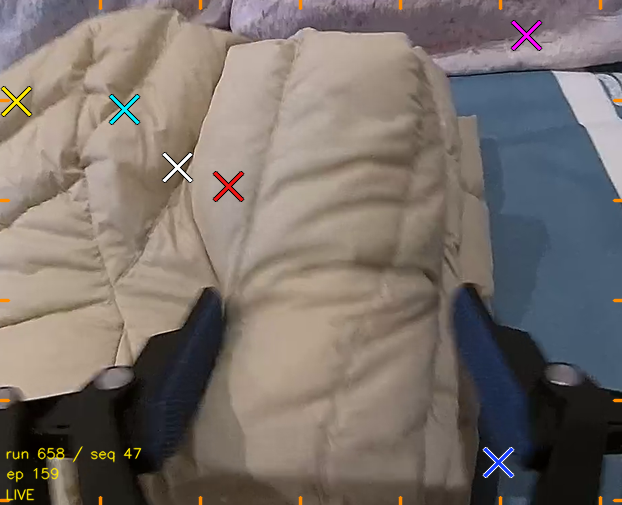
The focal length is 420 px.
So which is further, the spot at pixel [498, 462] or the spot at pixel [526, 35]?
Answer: The spot at pixel [526, 35]
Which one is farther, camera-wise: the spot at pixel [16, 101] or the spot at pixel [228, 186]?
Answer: The spot at pixel [16, 101]
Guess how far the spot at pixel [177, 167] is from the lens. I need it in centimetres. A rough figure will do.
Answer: 14 centimeters
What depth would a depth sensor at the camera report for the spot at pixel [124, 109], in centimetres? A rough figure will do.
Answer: 13 centimeters
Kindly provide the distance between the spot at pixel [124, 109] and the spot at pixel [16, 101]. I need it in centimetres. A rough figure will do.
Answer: 7 centimeters
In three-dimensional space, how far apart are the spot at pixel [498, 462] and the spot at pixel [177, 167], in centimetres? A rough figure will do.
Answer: 15 centimeters
